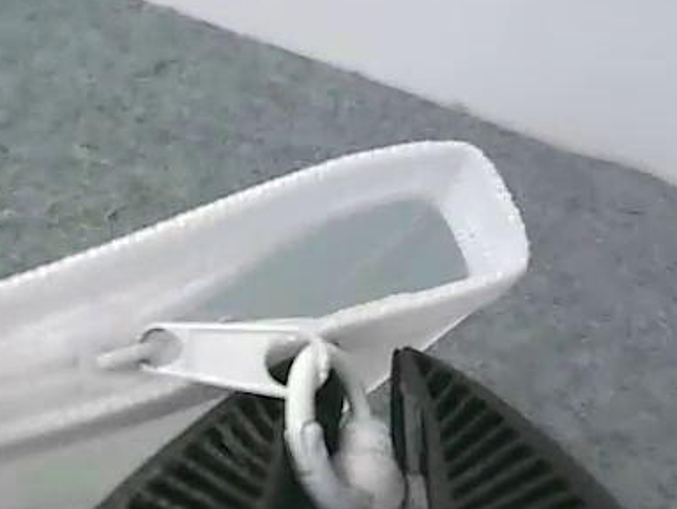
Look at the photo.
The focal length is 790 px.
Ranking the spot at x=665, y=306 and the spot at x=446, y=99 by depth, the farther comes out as the spot at x=446, y=99.
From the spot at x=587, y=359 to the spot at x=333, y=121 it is 0.193m.
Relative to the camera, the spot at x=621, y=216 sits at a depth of 0.435m.
